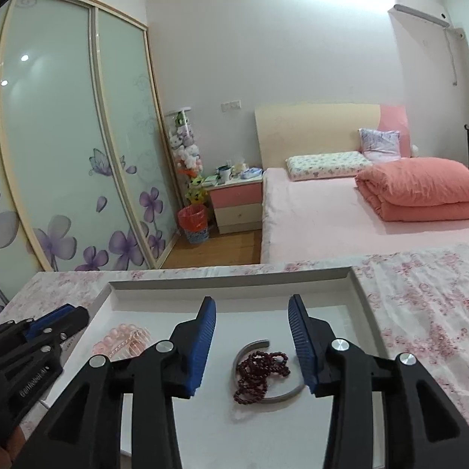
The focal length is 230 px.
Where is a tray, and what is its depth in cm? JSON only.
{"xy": [229, 441], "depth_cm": 12.9}
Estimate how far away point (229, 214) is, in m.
1.96
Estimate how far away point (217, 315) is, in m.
0.25
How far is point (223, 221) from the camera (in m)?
2.00
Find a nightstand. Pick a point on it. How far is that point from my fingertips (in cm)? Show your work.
Where the fingertips would meet: at (254, 307), depth ≈ 12.9 cm
Nightstand: at (237, 200), depth ≈ 189.3 cm
Ahead = object depth - fingertip depth = 189.3 - 12.9 = 176.4 cm
Right of the fingertips ≈ -12.7 cm
Down from the fingertips ≈ -39.1 cm
Distance = √(ahead² + right² + down²) = √(176.4² + (-12.7)² + (-39.1)²) = 181.1 cm
